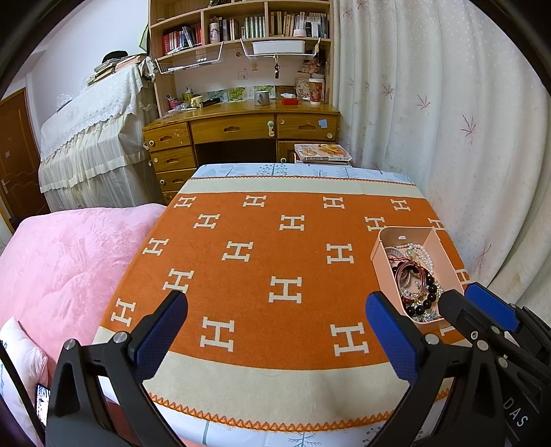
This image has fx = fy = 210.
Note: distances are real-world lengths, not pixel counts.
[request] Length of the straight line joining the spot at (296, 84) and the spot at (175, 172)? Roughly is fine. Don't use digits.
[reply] One hundred five centimetres
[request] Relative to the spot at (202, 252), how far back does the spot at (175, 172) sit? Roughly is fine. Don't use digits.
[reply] Eighty-eight centimetres
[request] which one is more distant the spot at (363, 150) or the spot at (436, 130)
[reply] The spot at (363, 150)
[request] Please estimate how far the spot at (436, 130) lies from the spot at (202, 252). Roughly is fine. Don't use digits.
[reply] Sixty-five centimetres
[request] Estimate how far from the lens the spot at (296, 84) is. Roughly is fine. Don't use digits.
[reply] One hundred twenty-three centimetres
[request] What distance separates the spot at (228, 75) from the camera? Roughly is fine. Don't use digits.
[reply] One hundred twenty-three centimetres
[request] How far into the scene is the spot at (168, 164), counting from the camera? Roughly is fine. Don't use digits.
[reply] One hundred twenty centimetres
